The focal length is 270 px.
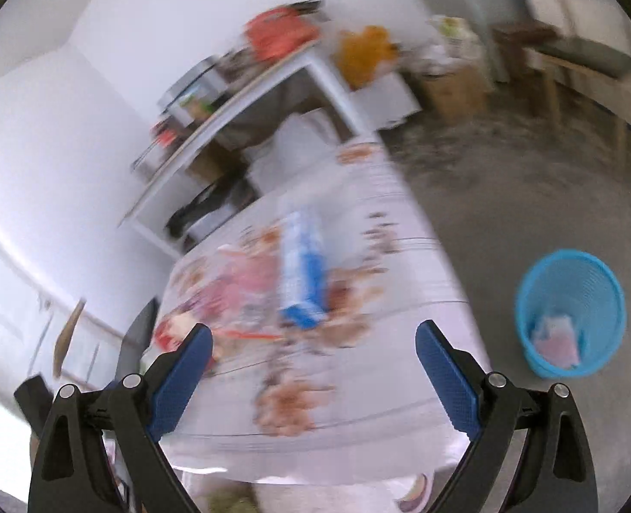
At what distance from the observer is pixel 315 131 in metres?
1.305

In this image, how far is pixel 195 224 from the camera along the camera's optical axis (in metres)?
1.244

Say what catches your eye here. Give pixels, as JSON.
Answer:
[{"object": "blue bin", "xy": [571, 318]}]

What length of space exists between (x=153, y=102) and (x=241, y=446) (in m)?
2.573

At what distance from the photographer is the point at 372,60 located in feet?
4.187

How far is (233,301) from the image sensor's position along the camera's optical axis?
337 millimetres

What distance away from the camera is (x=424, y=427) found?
16.5cm

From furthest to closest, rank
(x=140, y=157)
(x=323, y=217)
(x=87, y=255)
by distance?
(x=87, y=255)
(x=140, y=157)
(x=323, y=217)

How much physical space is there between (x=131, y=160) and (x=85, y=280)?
3.341 feet

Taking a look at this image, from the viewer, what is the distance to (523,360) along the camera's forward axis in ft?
1.503

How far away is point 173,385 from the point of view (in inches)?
2.89

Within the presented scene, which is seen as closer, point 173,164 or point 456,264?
point 456,264

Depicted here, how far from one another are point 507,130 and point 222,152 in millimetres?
1816

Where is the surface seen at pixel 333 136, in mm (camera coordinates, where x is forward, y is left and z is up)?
(1314, -96, 639)

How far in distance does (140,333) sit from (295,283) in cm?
88.7

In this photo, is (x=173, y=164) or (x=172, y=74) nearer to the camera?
(x=173, y=164)

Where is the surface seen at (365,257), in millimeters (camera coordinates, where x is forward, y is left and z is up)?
(317, -60, -1)

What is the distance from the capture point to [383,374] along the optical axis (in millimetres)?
215
